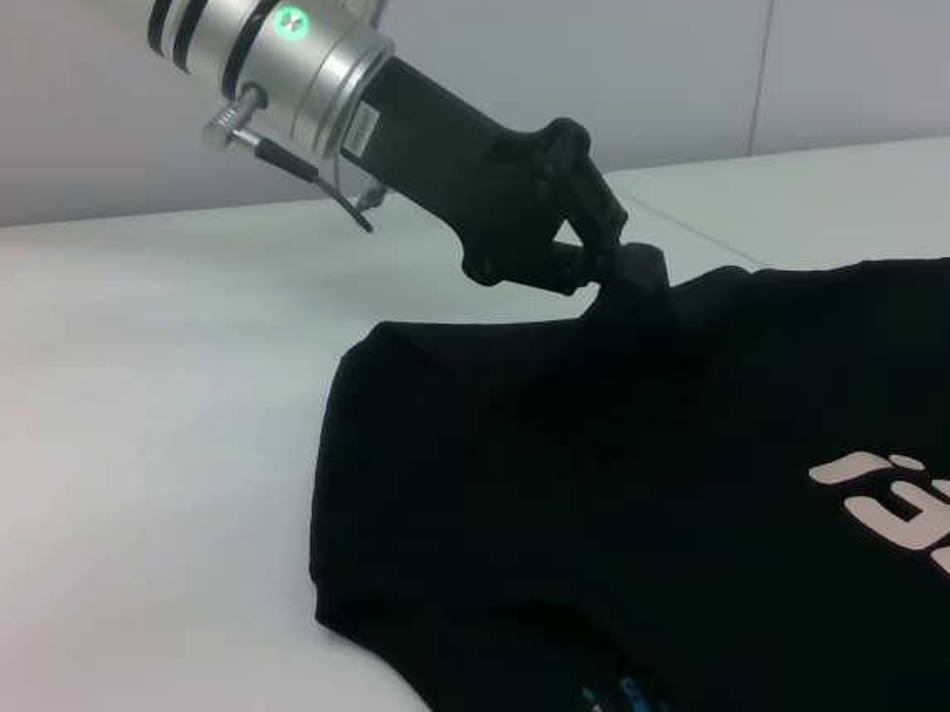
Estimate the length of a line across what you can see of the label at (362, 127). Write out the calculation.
Physical size ≈ 2.1 cm
Endpoints: (352, 152), (371, 106)
Size in the image = √((371 - 352)² + (152 - 106)²) = 50 px
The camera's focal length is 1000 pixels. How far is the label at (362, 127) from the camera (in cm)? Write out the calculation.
Distance = focal length · physical size / size in the image = 1000 · 2.1 / 50 = 42.0 cm
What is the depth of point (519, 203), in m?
0.416
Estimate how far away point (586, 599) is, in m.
0.328
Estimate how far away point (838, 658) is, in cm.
30.8
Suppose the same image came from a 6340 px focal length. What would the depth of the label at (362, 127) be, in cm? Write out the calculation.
Distance = focal length · physical size / size in the image = 6340 · 2.1 / 50 = 266.3 cm
